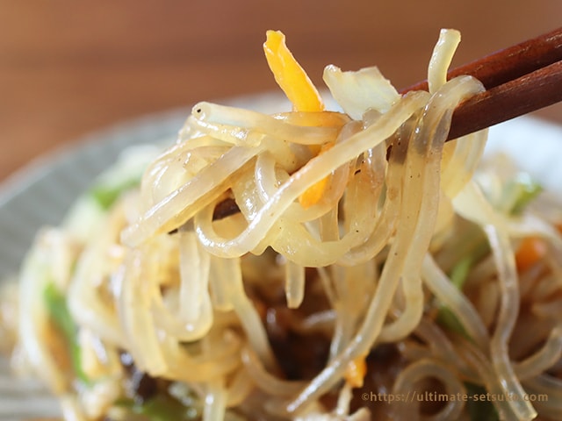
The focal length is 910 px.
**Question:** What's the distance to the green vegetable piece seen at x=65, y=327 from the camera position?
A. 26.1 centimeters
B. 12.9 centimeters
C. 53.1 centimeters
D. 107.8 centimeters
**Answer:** A

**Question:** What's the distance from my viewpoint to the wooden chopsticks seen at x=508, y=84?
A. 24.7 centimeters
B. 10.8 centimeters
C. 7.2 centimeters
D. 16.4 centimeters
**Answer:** D

